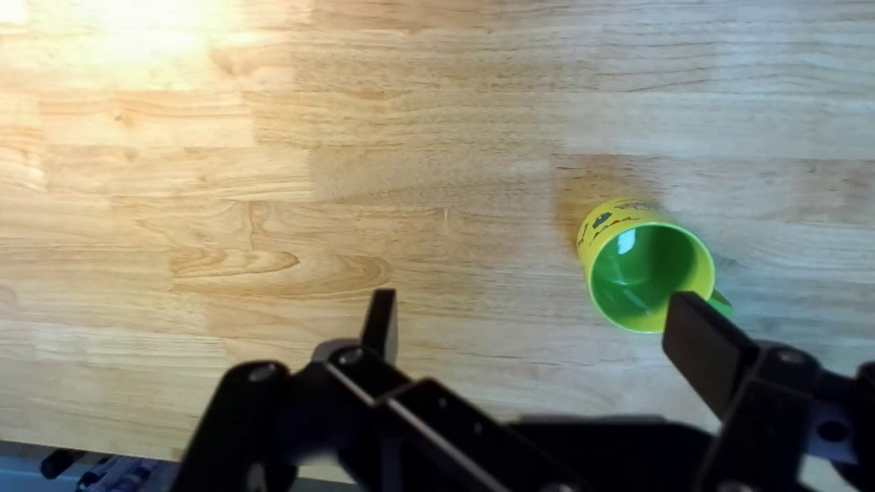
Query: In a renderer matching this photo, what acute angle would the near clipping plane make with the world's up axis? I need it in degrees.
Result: 71
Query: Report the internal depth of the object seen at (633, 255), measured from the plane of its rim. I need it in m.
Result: 0.096
